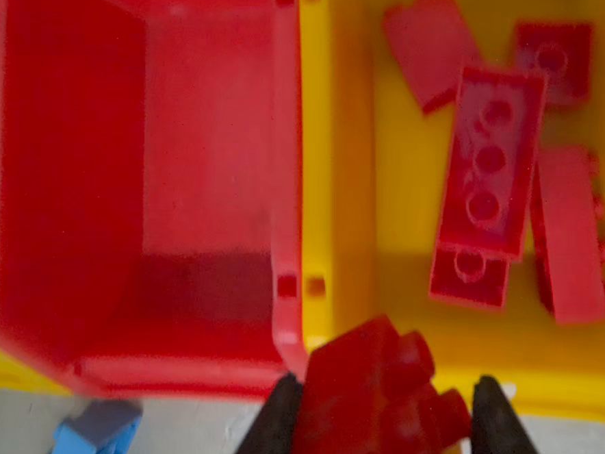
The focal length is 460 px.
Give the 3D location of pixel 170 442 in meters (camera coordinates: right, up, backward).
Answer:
(-0.063, -0.098, -0.266)

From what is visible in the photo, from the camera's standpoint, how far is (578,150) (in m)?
0.160

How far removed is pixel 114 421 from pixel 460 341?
17.2 centimetres

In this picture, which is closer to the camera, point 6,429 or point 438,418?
point 438,418

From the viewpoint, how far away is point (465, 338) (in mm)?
185

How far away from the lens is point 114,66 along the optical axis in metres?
0.231

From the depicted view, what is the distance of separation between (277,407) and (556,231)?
12.8 centimetres

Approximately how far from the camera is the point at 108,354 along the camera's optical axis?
8.64 inches

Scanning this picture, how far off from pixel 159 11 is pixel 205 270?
0.124 m

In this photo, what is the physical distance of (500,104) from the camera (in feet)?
0.508

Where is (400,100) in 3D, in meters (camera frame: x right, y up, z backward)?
(0.046, 0.056, -0.209)

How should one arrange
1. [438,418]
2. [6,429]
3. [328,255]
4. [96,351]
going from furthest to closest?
[6,429] → [96,351] → [328,255] → [438,418]

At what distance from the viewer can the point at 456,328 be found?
0.193m

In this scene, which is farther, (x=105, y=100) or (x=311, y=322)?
(x=105, y=100)

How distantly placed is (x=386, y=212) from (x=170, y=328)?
11.4 centimetres

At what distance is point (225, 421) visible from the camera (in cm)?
25.5

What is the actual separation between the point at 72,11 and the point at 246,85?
77 mm

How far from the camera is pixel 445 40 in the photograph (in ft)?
0.559

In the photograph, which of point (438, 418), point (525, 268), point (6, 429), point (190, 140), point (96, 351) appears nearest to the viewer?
point (438, 418)

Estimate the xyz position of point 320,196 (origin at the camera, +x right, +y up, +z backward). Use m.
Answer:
(0.007, 0.009, -0.146)

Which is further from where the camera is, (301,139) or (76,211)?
(76,211)

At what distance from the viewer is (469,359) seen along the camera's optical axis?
17.4 cm

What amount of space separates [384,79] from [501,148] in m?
0.075
